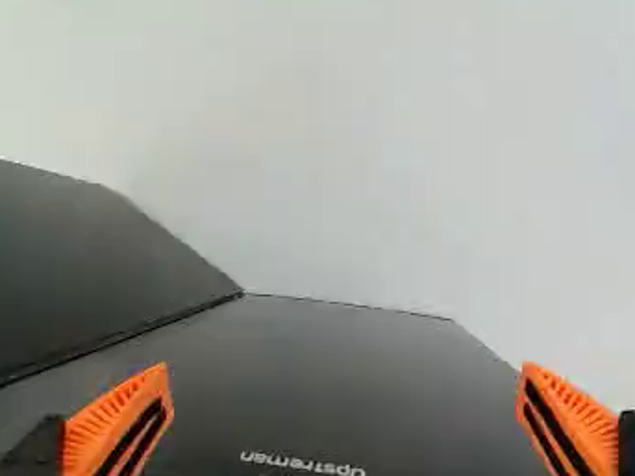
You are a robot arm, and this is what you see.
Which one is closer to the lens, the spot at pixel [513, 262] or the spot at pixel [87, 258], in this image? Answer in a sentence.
The spot at pixel [87, 258] is closer.

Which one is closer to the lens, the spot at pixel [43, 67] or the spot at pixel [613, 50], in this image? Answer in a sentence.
The spot at pixel [613, 50] is closer.

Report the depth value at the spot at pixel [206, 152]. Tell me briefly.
Roughly 103.0 cm.

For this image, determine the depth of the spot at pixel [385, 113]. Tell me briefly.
98.1 cm, roughly.

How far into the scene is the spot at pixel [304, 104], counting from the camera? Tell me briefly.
100.4 cm.

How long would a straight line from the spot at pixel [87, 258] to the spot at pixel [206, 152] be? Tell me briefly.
Approximately 48.7 cm.

